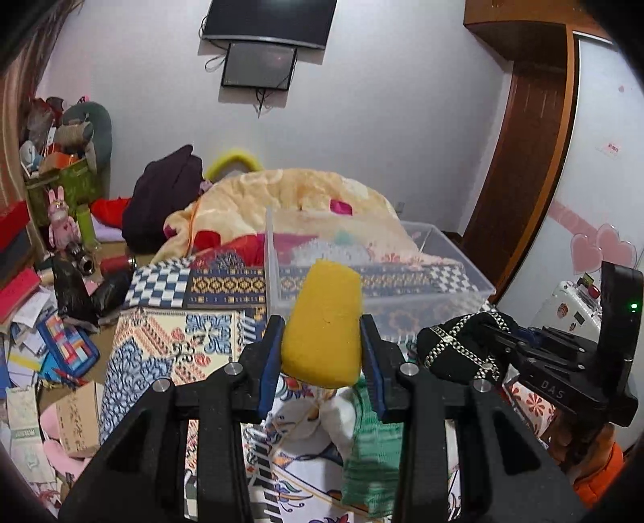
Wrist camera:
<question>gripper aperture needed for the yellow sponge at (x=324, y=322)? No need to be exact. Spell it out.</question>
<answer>three centimetres</answer>
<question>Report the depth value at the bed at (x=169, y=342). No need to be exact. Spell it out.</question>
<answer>twenty centimetres</answer>
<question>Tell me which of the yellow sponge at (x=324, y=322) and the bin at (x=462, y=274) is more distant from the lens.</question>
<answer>the bin</answer>
